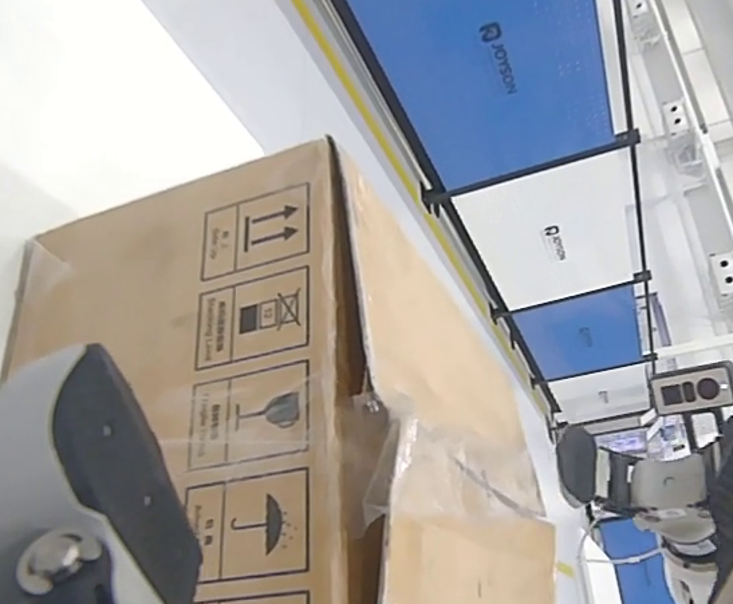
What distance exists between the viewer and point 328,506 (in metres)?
0.199

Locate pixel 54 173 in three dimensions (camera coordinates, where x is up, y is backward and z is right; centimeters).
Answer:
(6.6, -34.9, -16.0)

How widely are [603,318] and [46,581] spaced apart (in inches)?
181.98

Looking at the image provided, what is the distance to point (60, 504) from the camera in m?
0.081

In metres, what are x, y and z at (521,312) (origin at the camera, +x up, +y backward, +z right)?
(-0.073, -4.382, 1.083)

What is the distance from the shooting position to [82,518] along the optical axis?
0.081 metres

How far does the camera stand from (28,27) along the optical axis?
0.357 meters

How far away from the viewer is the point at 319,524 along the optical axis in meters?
0.197

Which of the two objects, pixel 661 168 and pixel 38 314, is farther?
pixel 661 168

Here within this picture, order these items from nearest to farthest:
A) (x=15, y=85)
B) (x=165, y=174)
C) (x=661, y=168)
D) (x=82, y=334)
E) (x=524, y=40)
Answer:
(x=82, y=334)
(x=15, y=85)
(x=165, y=174)
(x=524, y=40)
(x=661, y=168)

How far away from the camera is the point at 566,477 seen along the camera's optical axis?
1.409 ft

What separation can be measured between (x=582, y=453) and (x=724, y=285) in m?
6.670

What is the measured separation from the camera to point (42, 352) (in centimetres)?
28.5

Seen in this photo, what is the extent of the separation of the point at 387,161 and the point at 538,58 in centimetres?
78.6

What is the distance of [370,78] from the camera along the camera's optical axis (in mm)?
3006

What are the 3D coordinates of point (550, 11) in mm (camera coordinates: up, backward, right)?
(1164, -2595, 734)

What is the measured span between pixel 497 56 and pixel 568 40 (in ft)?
0.982

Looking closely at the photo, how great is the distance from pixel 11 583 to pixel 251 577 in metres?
0.130

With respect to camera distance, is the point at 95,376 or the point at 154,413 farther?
the point at 154,413

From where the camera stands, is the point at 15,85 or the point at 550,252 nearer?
the point at 15,85

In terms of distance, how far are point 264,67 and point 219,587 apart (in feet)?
6.825

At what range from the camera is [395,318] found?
0.887ft

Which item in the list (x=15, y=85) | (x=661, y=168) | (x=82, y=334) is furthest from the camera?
(x=661, y=168)
